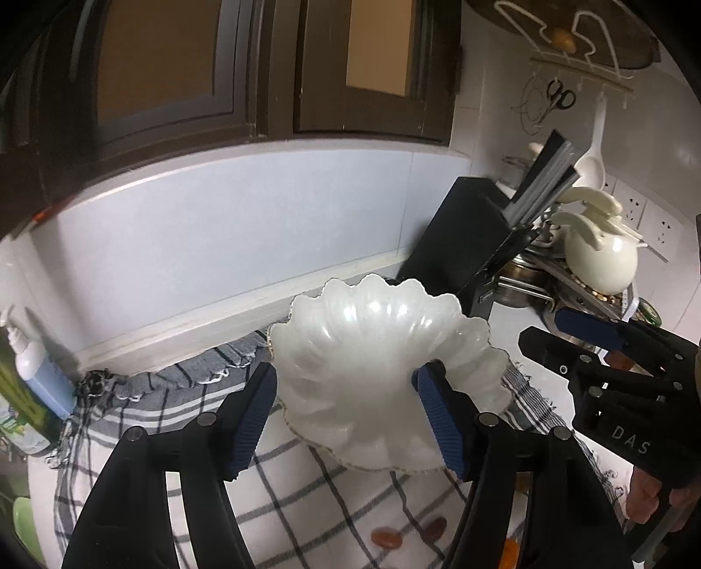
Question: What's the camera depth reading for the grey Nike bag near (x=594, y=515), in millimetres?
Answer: I don't see the grey Nike bag anywhere in the frame.

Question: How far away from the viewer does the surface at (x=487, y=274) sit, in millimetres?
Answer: 353 mm

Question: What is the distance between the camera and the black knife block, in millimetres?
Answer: 336 mm

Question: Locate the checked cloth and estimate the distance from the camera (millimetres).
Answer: (x=306, y=495), 212 mm

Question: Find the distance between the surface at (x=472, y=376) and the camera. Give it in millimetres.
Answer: 307 mm

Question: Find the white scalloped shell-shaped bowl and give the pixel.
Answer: (x=372, y=346)

